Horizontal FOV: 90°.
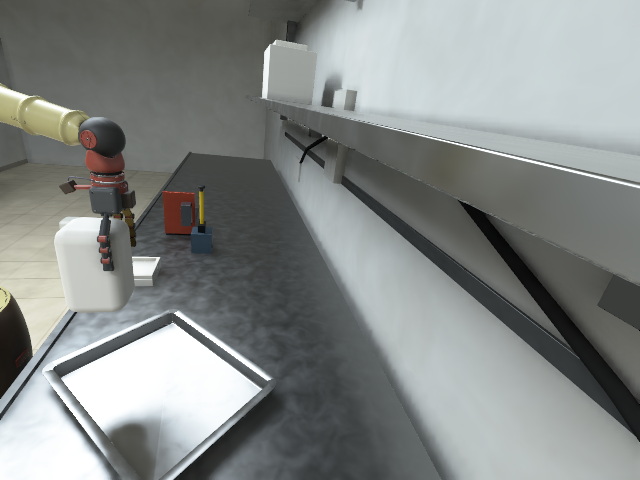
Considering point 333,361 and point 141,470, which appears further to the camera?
point 333,361

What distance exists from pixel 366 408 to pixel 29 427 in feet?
2.77

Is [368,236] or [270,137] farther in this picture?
[270,137]

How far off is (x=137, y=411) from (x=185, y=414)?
0.398 ft

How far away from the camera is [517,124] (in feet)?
2.40

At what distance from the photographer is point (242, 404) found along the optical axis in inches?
34.93

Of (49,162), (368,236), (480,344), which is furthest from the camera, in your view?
(49,162)

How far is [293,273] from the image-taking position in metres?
1.60

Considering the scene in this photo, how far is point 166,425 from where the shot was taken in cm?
80.5

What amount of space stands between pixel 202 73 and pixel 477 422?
22.164ft

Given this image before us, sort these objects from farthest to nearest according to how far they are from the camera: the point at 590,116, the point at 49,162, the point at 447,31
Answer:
1. the point at 49,162
2. the point at 447,31
3. the point at 590,116

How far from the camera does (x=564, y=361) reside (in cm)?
60.7

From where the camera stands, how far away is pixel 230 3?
5629 mm

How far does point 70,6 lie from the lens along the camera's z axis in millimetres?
5160

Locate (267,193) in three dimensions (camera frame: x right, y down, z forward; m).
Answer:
(-0.471, -0.417, 2.878)

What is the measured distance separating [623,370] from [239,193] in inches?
102.76

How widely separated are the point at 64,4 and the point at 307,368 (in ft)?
23.35

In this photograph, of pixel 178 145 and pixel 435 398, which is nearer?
pixel 435 398

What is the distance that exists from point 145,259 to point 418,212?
1.20 metres

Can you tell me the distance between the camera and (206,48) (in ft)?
19.07

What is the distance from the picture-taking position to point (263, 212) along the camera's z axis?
94.17 inches

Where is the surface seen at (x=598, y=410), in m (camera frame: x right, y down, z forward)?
(0.485, 0.297, 0.558)

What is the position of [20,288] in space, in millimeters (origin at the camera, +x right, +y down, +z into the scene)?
(-2407, 390, 2579)
